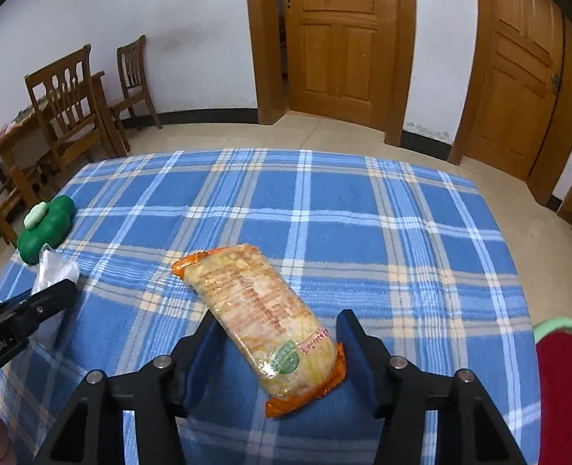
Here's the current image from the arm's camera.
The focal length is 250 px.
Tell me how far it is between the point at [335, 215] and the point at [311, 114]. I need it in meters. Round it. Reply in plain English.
Estimated: 1.87m.

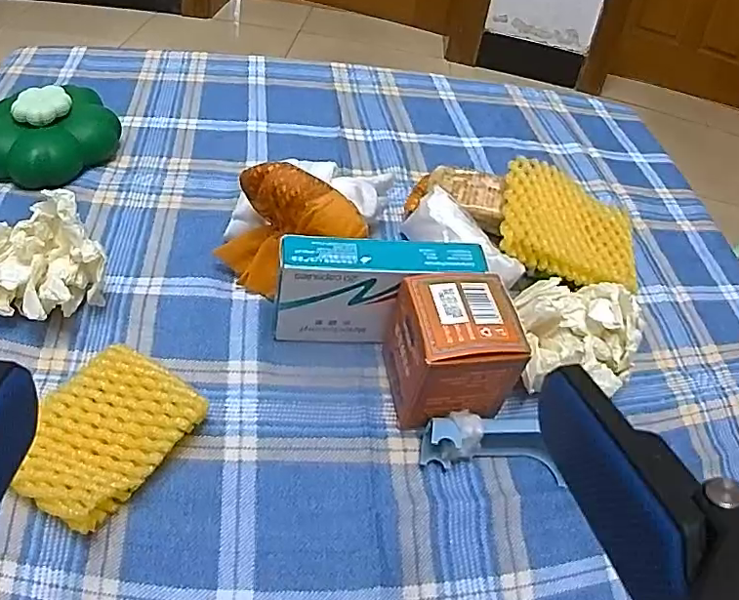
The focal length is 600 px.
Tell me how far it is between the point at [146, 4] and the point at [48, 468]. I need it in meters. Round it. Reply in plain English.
Estimated: 1.98m.

